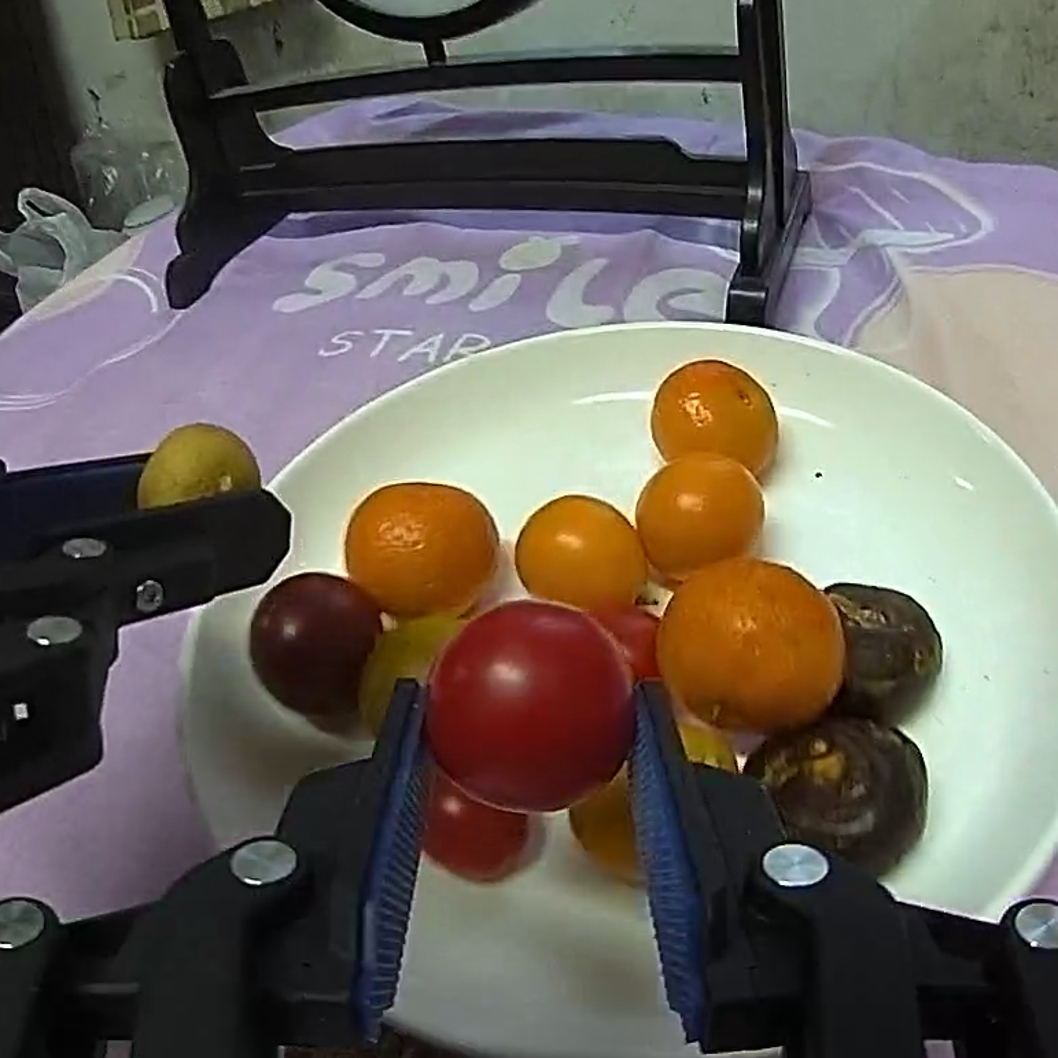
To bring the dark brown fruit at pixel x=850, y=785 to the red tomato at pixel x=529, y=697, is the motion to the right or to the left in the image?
Left.
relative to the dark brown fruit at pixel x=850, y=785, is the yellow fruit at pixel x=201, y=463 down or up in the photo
Up.
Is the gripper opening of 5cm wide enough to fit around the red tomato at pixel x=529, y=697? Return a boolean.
True
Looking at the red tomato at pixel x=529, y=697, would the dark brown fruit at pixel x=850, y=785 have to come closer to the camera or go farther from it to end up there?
Closer.
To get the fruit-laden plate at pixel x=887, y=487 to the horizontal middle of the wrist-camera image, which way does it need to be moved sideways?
Left.
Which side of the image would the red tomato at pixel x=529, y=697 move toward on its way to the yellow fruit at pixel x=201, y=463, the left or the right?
Left.
